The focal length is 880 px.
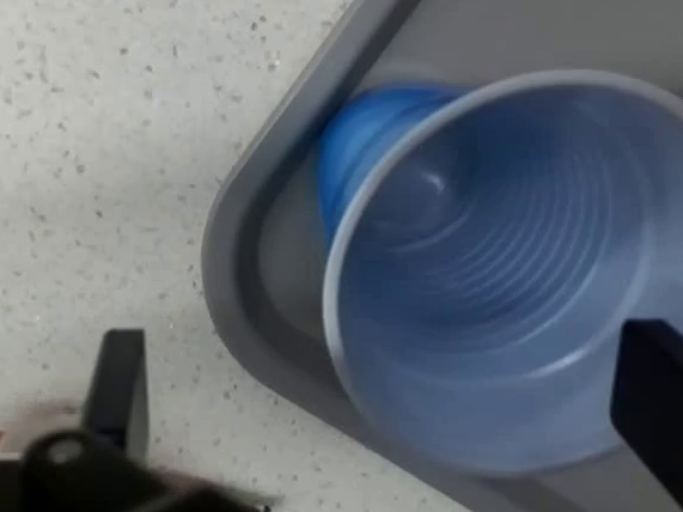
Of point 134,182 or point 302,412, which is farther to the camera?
point 302,412

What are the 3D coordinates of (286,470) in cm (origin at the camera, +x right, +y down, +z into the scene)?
(-2.1, 8.0, 32.7)

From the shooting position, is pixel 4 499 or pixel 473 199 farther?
pixel 473 199

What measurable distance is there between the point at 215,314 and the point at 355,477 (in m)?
0.088

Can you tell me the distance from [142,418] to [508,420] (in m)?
0.115

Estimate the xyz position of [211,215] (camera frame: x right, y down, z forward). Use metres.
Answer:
(-0.044, -0.013, 0.290)

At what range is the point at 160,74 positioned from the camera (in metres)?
0.280

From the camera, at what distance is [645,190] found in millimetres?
223

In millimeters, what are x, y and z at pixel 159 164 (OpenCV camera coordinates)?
(-60, -31, 287)

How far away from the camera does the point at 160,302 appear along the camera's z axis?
0.300m

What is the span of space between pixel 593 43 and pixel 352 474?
0.566ft

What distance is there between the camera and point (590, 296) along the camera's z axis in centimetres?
24.4

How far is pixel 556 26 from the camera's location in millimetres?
297

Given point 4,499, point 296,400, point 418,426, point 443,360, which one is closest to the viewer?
point 4,499

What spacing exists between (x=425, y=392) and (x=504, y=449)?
2.5 centimetres

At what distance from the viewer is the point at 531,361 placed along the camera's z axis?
247mm

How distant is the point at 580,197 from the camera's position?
25.3cm

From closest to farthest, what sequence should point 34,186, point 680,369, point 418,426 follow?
point 680,369
point 418,426
point 34,186

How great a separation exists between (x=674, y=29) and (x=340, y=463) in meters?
0.187

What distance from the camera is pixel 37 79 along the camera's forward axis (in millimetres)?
272

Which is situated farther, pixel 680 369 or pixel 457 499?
pixel 457 499

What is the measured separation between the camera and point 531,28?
0.973 feet

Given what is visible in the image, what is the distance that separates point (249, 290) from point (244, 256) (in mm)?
12
